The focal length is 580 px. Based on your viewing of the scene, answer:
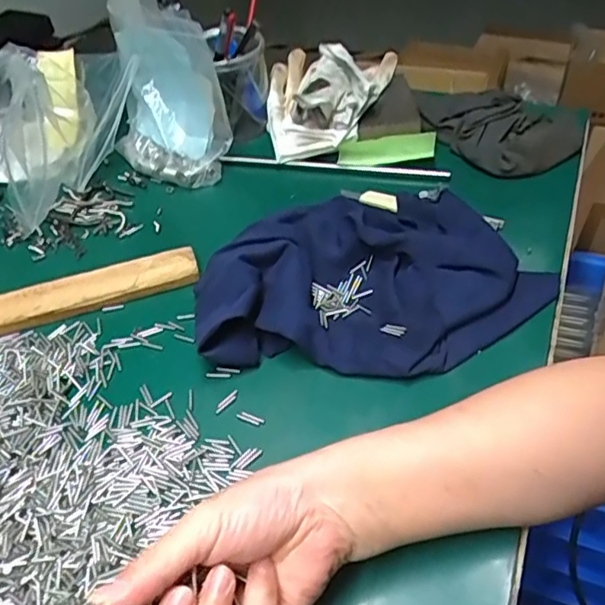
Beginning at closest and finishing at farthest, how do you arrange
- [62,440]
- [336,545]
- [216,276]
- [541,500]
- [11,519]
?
1. [336,545]
2. [541,500]
3. [11,519]
4. [62,440]
5. [216,276]

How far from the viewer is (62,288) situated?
0.478 meters

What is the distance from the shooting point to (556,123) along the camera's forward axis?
1.944 feet

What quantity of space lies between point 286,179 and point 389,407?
0.283m

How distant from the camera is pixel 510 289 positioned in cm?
43.9

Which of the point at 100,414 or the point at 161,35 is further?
the point at 161,35

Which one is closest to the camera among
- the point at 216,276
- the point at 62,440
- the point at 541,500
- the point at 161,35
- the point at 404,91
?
the point at 541,500

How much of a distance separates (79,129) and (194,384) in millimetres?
324

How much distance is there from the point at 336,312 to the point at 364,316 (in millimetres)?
23

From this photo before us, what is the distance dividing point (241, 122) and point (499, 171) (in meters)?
0.276

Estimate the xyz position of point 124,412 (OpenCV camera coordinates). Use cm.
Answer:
(-12.5, 7.7, 40.7)

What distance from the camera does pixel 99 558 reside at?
0.328 m

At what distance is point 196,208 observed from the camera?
0.571 m

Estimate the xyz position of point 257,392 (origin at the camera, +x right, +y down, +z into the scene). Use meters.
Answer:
(-0.032, 0.064, 0.410)

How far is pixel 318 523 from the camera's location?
280 mm

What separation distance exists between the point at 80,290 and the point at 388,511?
31.0 centimetres

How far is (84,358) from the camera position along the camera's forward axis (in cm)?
44.1

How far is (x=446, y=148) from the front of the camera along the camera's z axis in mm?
595

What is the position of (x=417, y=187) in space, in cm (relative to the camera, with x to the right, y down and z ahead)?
(11.1, -11.1, 56.3)

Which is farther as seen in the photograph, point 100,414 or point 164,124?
point 164,124

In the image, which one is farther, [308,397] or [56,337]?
[56,337]

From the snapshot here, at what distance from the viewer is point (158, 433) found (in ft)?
1.284

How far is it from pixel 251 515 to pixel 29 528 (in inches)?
6.30
